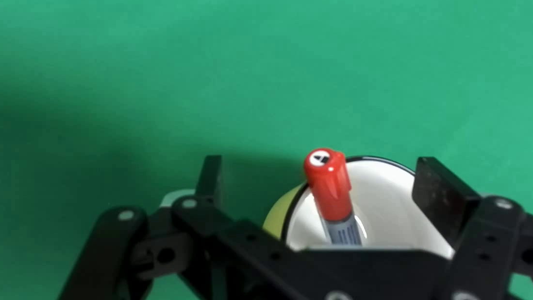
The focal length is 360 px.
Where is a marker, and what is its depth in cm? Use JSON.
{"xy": [324, 163], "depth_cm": 15.8}
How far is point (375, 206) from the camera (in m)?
0.19
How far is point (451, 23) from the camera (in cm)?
33.2
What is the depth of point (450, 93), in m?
0.31
